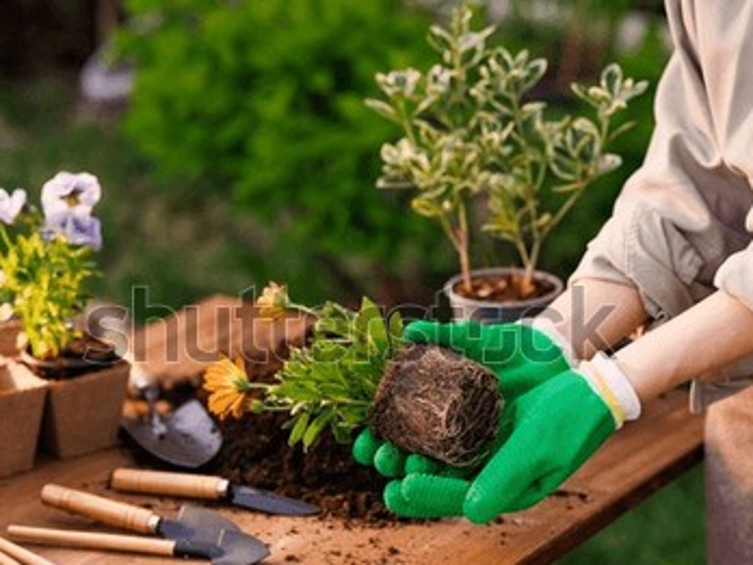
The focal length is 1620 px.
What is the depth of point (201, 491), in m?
2.287
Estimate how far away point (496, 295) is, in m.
2.543
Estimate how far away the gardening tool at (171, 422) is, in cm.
246.1
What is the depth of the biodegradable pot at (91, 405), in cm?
244.3
